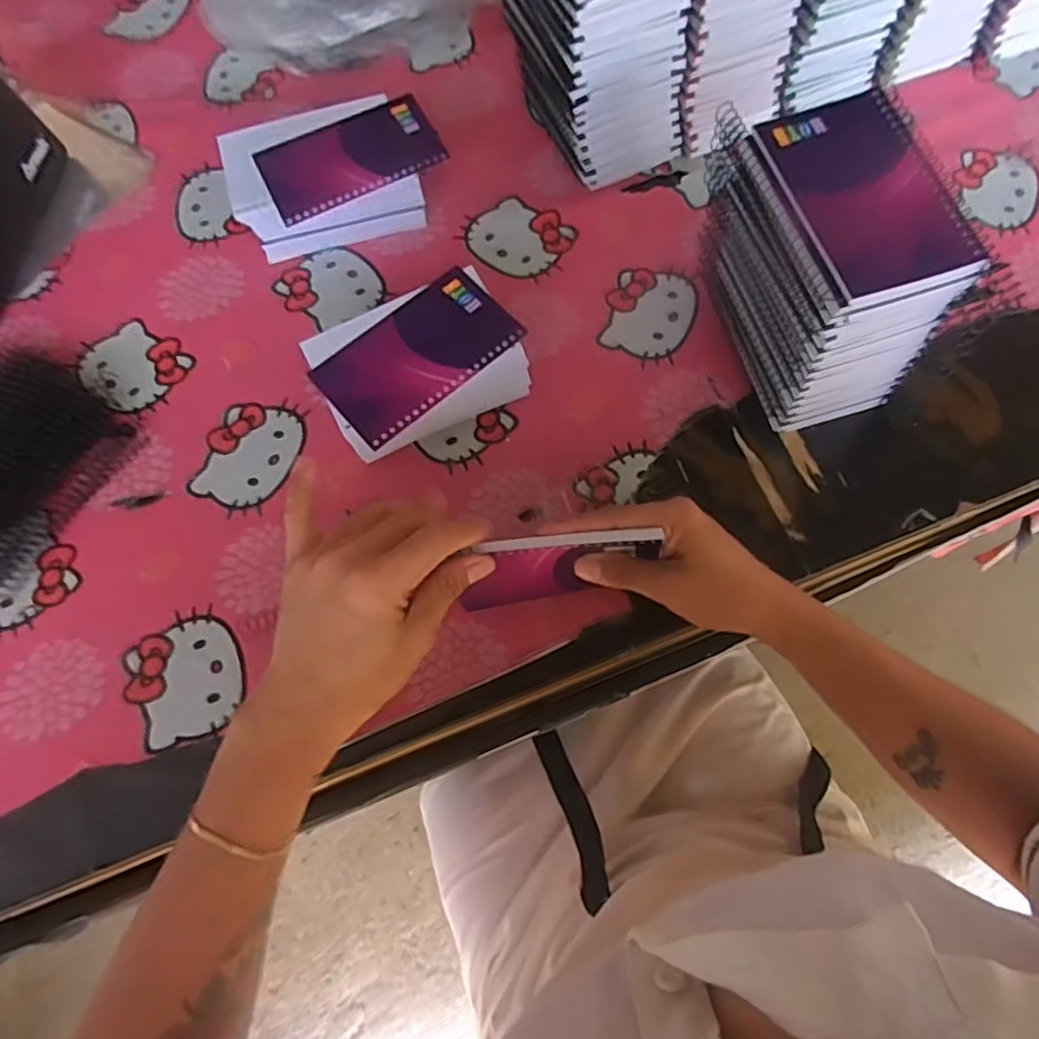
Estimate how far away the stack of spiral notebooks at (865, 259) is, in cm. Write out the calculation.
Edge pixels: (758, 124), (885, 399)
Actual size ≈ 19.8 cm
Size in pixels = √((885 − 758)² + (399 − 124)²) = 303 px
Focal length ≈ 670 px
Distance from the camera = focal length × actual size ÷ size in pixels = 670 × 19.8 ÷ 303 = 43.8 cm
